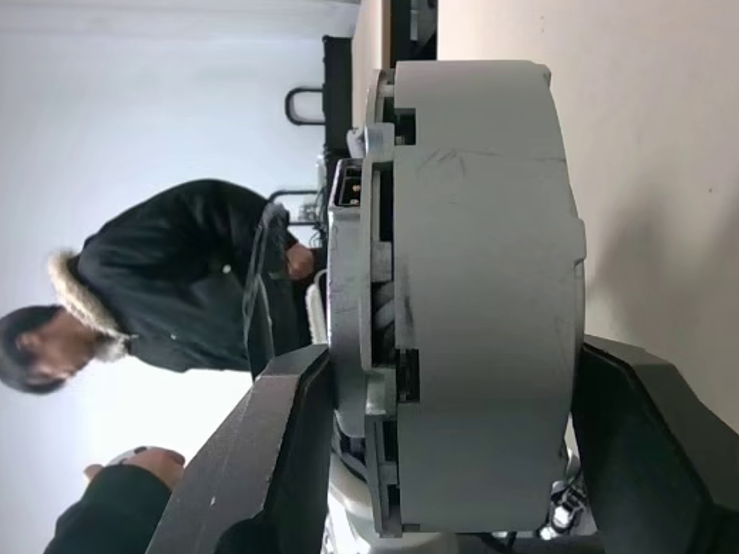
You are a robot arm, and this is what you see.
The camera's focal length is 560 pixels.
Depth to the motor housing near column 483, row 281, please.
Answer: 3.3 in
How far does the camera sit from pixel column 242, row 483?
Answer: 2.5 in
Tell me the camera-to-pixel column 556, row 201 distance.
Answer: 3.4 in
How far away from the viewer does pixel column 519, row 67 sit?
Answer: 4.3 in
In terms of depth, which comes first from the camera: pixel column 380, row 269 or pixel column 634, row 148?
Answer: pixel column 380, row 269
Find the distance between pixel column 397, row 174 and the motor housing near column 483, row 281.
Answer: 0.9 in
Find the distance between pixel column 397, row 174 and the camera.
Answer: 3.6 in
